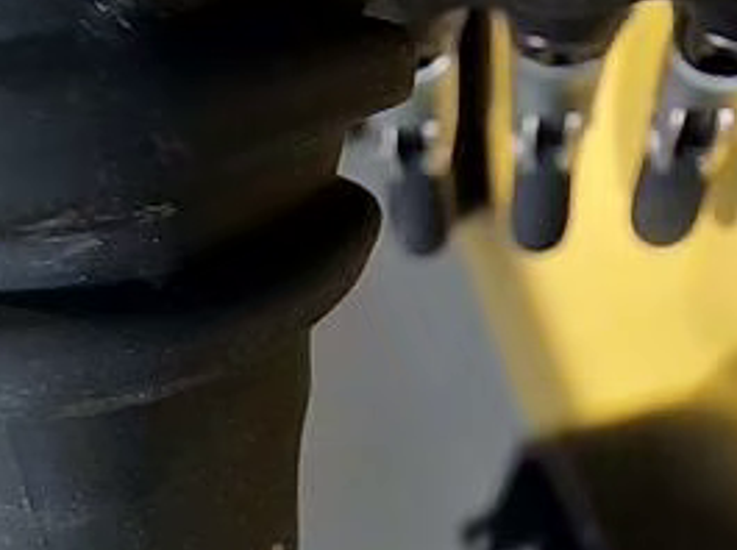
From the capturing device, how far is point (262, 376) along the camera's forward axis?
0.249 ft

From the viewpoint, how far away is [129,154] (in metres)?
0.060

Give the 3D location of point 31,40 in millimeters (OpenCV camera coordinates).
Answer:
(-21, -14, 56)

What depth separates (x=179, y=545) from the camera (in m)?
0.076

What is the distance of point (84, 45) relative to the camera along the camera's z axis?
0.185 ft

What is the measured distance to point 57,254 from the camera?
6.4 centimetres

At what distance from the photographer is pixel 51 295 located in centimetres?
6.7

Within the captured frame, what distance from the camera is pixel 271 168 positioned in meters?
0.068

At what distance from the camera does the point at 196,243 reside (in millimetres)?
67

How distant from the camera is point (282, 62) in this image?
0.207 feet
